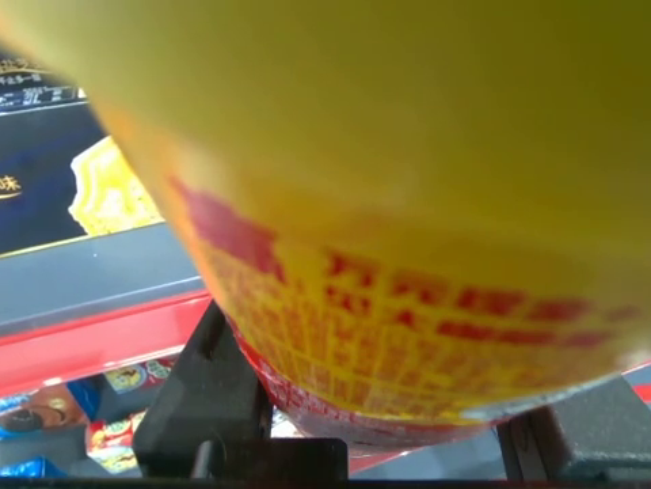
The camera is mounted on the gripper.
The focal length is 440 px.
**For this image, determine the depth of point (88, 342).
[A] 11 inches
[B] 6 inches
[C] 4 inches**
[A] 11 inches

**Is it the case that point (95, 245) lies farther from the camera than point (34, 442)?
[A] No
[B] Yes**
[A] No

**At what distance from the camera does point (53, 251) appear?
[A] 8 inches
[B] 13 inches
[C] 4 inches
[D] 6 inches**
[B] 13 inches

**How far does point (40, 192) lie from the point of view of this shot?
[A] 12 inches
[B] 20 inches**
[A] 12 inches

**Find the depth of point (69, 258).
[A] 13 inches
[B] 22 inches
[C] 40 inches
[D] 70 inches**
[A] 13 inches

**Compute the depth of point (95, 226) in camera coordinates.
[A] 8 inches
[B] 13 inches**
[B] 13 inches

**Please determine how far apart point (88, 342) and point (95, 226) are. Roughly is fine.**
3 inches.

